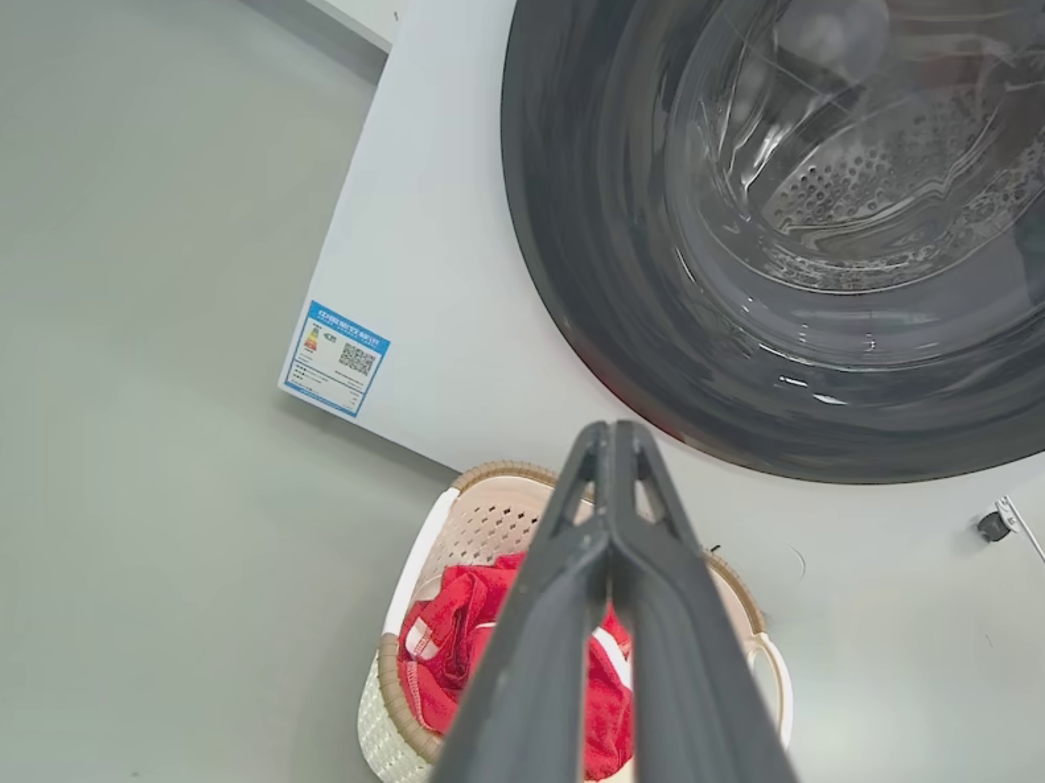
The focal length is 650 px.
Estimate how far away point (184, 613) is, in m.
0.489
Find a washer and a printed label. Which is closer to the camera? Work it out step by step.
Washer: pixel (836, 192), depth ≈ 46.4 cm
Printed label: pixel (332, 367), depth ≈ 58.6 cm
Depths: 46.4 < 58.6
Answer: washer
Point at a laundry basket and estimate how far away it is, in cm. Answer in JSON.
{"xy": [484, 515], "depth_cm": 54.2}
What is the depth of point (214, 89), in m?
0.886
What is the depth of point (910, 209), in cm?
46.6
